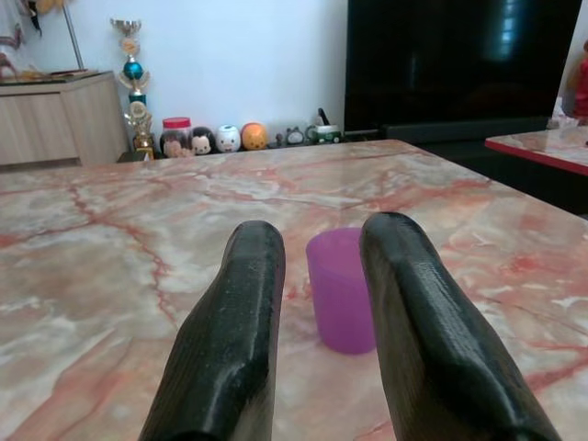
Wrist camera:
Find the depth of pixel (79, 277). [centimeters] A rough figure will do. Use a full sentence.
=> Measured from the camera, pixel (79, 277) is 41 centimeters away.
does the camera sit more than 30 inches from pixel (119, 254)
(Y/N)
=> N
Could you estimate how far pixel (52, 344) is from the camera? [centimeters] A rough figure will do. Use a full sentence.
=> From where the picture was taken, pixel (52, 344) is about 32 centimeters away.
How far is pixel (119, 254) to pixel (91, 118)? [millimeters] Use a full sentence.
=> From pixel (119, 254) to pixel (91, 118) it is 731 millimeters.
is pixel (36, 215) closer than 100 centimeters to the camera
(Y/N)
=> Y
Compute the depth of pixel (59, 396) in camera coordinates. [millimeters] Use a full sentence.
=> Looking through the camera, pixel (59, 396) is about 271 millimeters away.
